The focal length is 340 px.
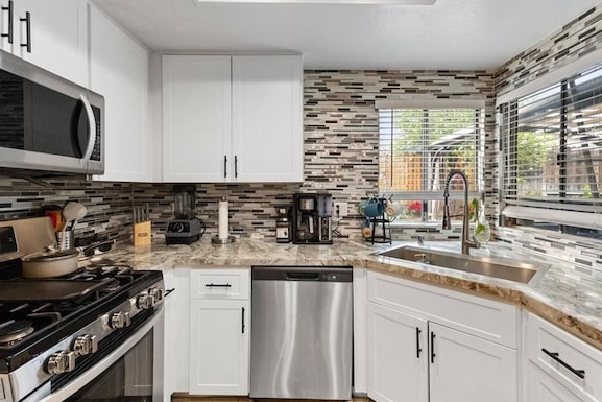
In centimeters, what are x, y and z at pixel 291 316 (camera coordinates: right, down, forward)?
(-5, 65, 192)

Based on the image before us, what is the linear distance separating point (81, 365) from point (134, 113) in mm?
1464

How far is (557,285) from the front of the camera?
1.38 m

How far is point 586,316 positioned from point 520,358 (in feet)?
1.24

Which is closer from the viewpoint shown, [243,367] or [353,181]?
[243,367]

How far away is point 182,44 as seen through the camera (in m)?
2.14

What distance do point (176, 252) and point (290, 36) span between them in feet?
4.76

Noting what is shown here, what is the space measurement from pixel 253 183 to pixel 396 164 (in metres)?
1.10

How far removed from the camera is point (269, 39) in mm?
2020

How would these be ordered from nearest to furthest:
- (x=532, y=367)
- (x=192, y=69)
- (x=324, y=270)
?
(x=532, y=367) < (x=324, y=270) < (x=192, y=69)

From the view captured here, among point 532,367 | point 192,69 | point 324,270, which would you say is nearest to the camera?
point 532,367

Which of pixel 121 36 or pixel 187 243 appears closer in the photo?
pixel 121 36

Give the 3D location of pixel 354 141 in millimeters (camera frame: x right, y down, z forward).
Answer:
(406, -453, 2559)

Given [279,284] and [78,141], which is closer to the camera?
[78,141]

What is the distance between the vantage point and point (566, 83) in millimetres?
1814

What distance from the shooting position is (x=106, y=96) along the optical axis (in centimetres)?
180

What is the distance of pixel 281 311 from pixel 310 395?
19.6 inches

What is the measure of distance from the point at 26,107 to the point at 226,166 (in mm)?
1196

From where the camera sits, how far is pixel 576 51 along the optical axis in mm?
1725

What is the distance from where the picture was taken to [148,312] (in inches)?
62.6

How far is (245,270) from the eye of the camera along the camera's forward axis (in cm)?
193

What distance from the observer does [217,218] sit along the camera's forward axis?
2558 millimetres

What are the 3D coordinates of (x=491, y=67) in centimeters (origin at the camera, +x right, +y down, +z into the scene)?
(140, -98, 243)
